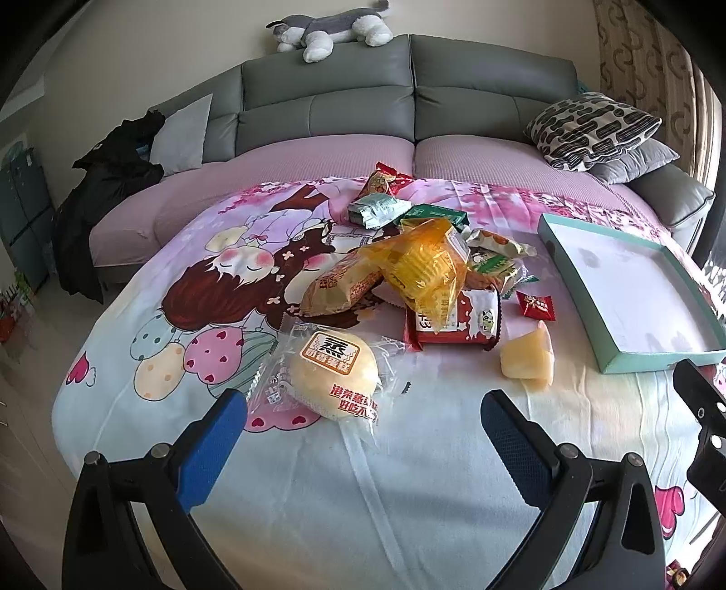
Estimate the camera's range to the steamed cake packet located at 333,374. About 5.8 inches.
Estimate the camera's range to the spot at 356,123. About 34.6 inches.
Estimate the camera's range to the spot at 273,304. About 10.1 inches.
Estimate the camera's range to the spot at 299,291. About 10.6 inches.
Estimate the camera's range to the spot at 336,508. About 5.1 inches.
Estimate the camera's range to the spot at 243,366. About 8.2 inches.
